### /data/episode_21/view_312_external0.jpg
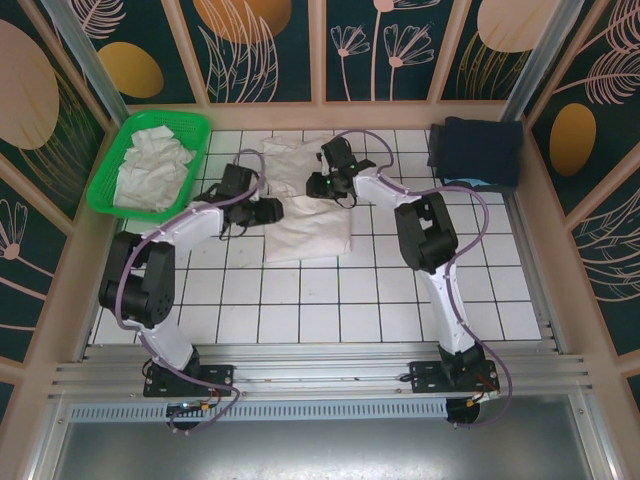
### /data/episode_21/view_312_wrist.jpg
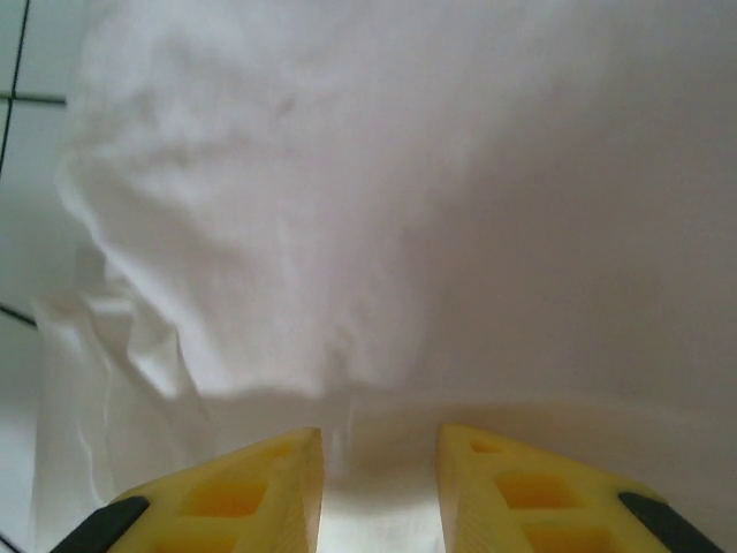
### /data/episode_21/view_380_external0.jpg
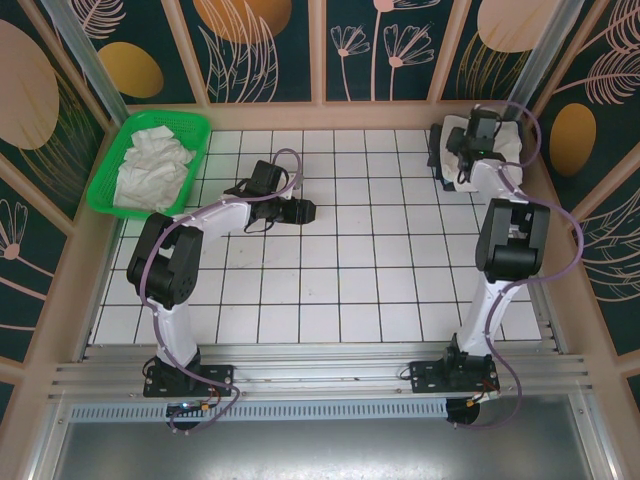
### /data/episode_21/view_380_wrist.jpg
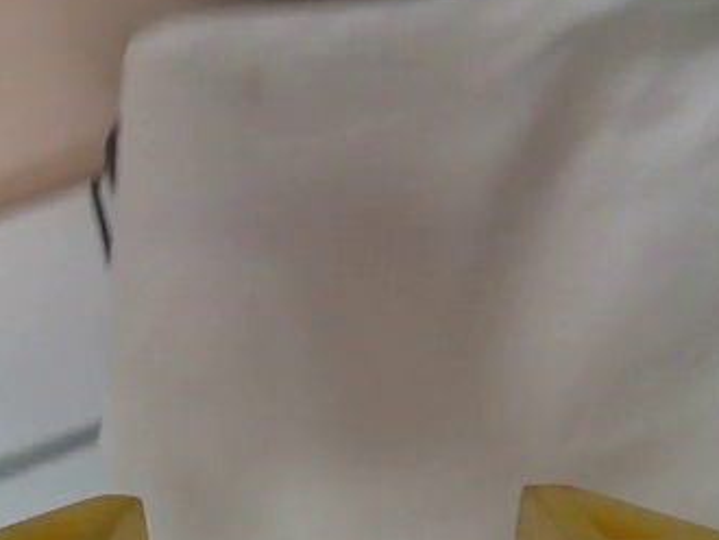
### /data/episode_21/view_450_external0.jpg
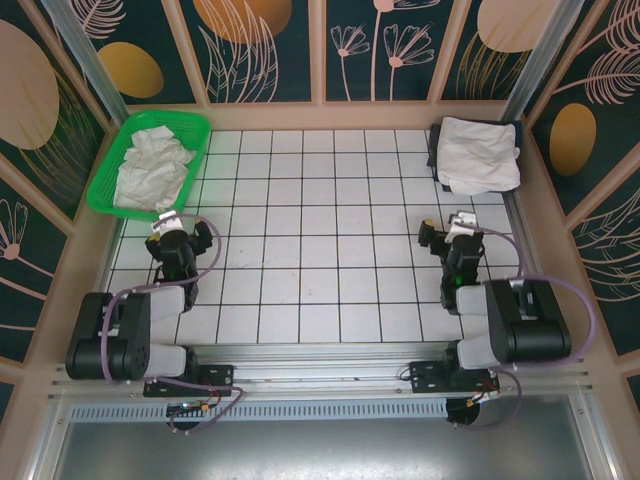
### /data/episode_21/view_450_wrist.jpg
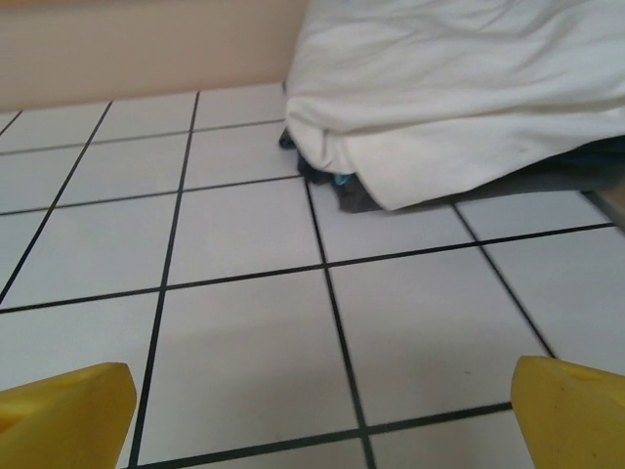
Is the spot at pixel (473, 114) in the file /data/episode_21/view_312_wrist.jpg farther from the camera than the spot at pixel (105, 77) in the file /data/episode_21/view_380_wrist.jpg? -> no
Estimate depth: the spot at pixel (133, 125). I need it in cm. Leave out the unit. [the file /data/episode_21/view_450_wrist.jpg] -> 39.3
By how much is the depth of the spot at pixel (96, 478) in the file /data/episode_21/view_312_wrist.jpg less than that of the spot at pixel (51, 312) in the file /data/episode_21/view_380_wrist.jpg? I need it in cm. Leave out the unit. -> 12.7
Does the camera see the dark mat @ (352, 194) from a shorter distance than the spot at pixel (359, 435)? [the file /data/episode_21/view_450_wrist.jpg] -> no
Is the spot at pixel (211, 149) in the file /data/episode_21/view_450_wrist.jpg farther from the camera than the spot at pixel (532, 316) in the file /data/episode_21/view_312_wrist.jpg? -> yes
